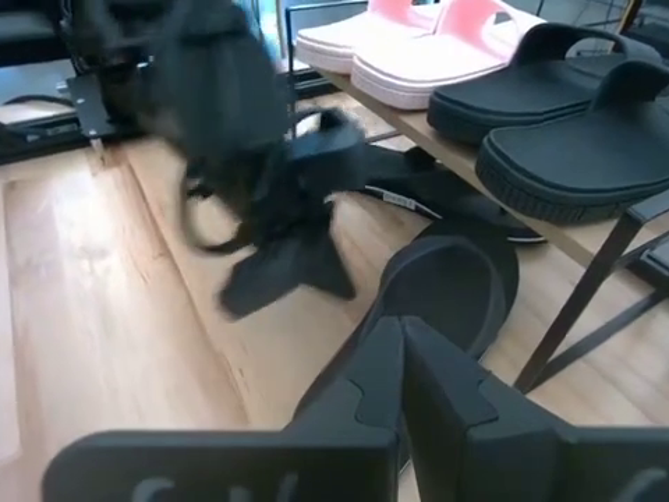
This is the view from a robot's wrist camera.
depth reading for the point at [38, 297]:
42 cm
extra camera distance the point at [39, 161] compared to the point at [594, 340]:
22 cm
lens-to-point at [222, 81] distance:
22 cm
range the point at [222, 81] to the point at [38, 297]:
31 cm
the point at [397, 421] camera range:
6 cm
